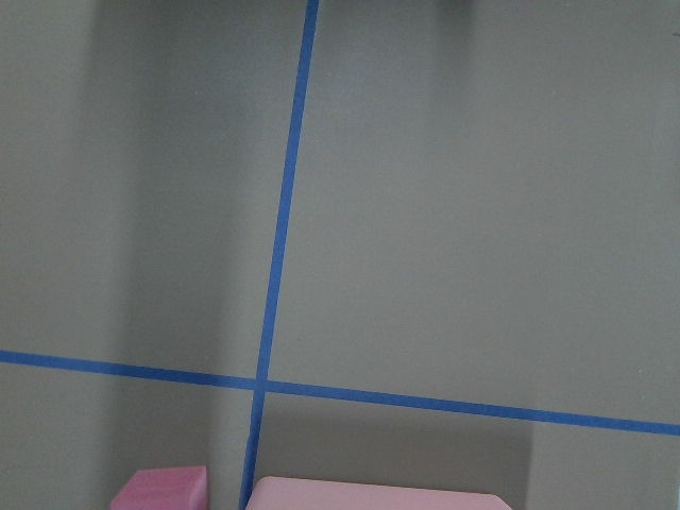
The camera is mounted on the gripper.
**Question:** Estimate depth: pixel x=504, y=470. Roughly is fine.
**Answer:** Approximately 45 centimetres.

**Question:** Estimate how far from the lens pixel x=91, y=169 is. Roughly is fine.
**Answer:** Approximately 43 centimetres.

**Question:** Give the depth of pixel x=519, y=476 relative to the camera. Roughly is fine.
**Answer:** Approximately 45 centimetres.

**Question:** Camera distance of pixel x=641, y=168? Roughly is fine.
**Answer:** Approximately 46 centimetres.

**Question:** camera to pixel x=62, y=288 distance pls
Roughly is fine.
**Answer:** Approximately 42 centimetres.

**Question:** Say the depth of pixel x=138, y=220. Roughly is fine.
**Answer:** Approximately 43 centimetres.

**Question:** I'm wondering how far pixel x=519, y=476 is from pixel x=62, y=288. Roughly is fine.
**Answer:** Approximately 44 centimetres.

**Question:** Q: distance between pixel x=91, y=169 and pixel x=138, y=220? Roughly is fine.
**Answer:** Approximately 6 centimetres.

